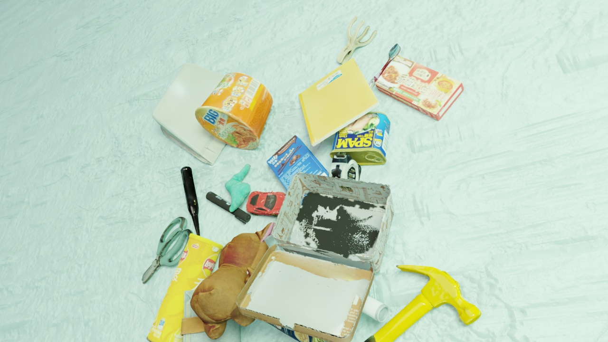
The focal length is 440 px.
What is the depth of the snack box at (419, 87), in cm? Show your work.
Edges: (384, 67), (453, 102)
Actual span ≈ 14.4 cm
Apparent span = √((453 − 384)² + (102 − 67)²) = 77 px
Depth = focal length × actual span / apparent span = 440 × 14.4 / 77 = 82.3 cm
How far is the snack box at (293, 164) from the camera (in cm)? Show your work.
Edges: (293, 136), (327, 176)
Actual span ≈ 10.4 cm
Apparent span = √((327 − 293)² + (176 − 136)²) = 52 px
Depth = focal length × actual span / apparent span = 440 × 10.4 / 52 = 88.0 cm
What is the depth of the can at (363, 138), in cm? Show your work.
Edges: (334, 138), (388, 138)
Actual span ≈ 10.0 cm
Apparent span = 388 − 334 = 54 px
Depth = focal length × actual span / apparent span = 440 × 10.0 / 54 = 81.5 cm
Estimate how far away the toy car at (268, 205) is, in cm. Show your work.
Edges: (246, 201), (282, 203)
Actual span ≈ 7.1 cm
Apparent span = √((282 − 246)² + (203 − 201)²) = 36 px
Depth = focal length × actual span / apparent span = 440 × 7.1 / 36 = 86.8 cm
